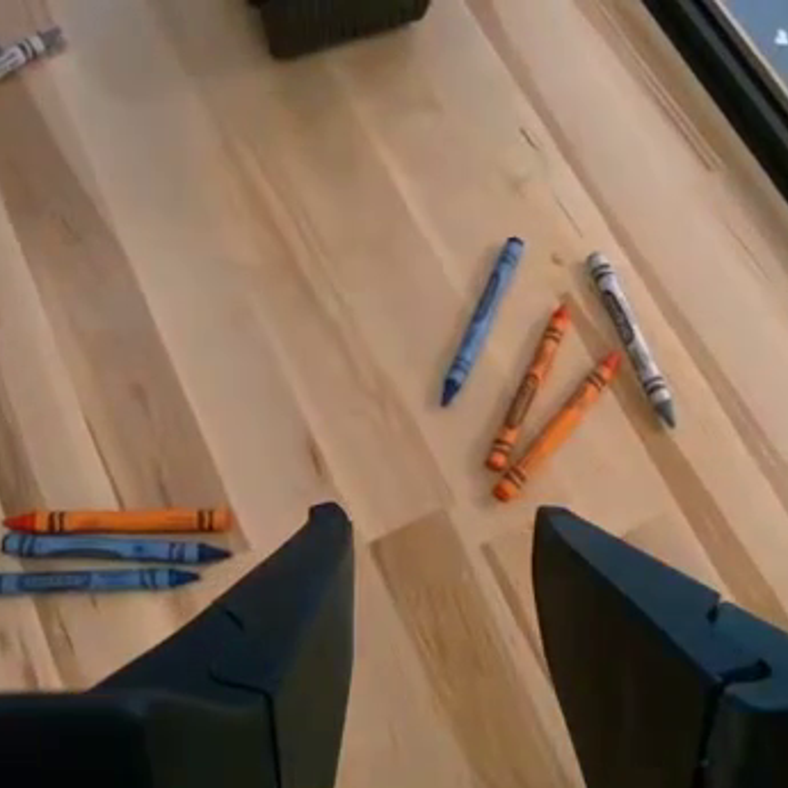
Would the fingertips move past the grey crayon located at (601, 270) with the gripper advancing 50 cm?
Yes
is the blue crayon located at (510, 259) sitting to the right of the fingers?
Yes
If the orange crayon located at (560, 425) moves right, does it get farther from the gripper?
Yes
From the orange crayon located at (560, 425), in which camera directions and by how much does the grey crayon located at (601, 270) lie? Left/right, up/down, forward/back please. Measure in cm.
2.7 cm right, 7.5 cm up, 2.7 cm forward
